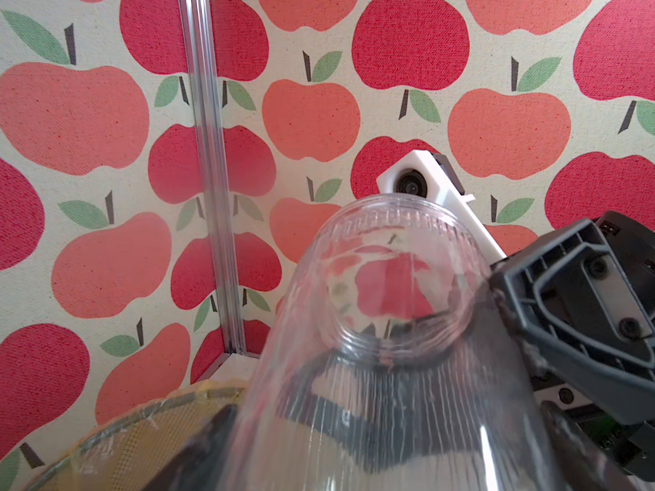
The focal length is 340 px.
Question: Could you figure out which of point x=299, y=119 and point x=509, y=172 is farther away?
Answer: Point x=299, y=119 is deeper.

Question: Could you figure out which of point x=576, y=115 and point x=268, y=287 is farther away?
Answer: Point x=268, y=287 is deeper.

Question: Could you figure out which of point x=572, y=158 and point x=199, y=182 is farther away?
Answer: Point x=199, y=182 is deeper.

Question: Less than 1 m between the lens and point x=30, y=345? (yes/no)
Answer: Yes

